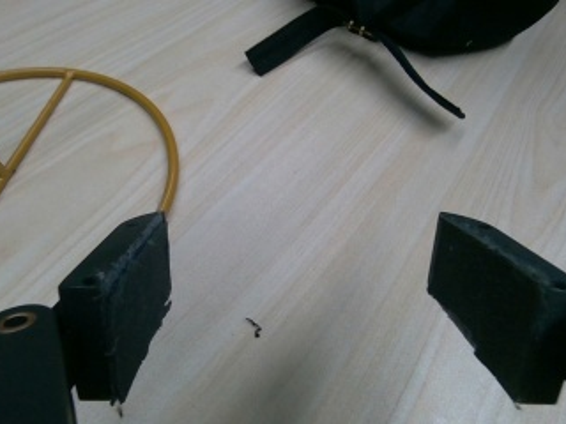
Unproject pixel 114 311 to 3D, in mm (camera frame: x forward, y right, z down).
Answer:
(65, -29, 17)

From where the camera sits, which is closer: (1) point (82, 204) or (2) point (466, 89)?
(1) point (82, 204)

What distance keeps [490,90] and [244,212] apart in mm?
171

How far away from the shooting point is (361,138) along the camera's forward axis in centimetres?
20.2

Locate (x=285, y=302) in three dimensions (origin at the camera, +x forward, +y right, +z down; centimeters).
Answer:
(14.9, 0.1, 3.5)

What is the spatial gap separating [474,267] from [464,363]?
0.077 meters

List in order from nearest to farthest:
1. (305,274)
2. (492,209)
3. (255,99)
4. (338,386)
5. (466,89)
(338,386) < (305,274) < (492,209) < (255,99) < (466,89)

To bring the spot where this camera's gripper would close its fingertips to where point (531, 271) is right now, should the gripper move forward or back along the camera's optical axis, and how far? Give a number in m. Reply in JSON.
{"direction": "back", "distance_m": 0.042}

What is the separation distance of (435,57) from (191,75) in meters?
0.154

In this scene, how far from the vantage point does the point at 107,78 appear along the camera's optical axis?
20.9cm

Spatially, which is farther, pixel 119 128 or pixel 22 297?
pixel 119 128

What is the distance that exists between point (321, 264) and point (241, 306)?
0.122 feet

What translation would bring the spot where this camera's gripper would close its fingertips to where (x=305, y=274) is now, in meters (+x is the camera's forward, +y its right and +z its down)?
(0.044, 0.003, 0.019)

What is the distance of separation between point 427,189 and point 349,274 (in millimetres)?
63

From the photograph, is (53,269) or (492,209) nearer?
(53,269)

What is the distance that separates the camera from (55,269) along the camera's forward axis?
14.9 centimetres

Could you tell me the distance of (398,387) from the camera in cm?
13.6

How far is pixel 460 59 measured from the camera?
24.9 cm

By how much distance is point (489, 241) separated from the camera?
8.2 cm

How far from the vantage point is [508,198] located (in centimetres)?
18.9

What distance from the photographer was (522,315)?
0.234ft

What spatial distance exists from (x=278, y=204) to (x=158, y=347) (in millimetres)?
78

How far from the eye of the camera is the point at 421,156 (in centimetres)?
19.9

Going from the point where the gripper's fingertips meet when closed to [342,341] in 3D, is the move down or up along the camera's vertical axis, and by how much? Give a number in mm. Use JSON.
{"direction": "down", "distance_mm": 42}

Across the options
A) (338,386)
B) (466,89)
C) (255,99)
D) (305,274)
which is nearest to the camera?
(338,386)

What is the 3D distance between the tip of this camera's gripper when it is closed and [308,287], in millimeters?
47

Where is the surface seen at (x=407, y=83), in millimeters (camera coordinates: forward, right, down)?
(231, 74, -76)
